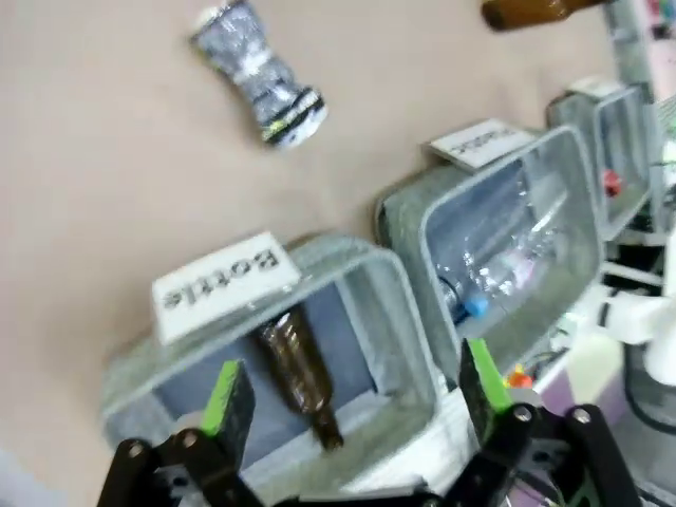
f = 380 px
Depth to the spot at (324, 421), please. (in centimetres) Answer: ~38 centimetres
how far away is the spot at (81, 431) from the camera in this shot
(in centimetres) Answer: ~29 centimetres
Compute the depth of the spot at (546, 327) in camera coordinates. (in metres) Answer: ~0.42 metres
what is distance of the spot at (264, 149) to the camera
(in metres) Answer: ~0.33 metres
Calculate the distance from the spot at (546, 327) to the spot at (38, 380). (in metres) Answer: ~0.56 metres
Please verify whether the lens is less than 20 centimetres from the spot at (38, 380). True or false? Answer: False
